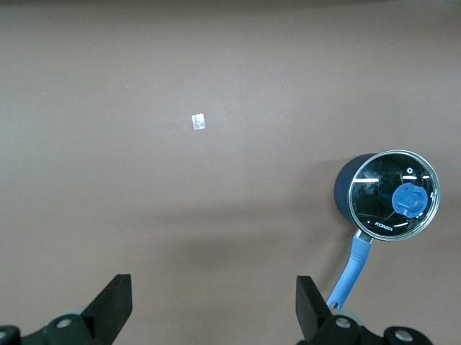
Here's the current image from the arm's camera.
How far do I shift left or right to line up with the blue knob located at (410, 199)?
Right by 317 mm
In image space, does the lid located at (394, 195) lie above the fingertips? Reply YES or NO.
YES
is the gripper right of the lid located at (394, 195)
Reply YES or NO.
NO
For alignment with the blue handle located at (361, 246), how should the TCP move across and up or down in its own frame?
Right by 253 mm and down by 103 mm
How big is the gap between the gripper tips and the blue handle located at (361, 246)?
447 mm
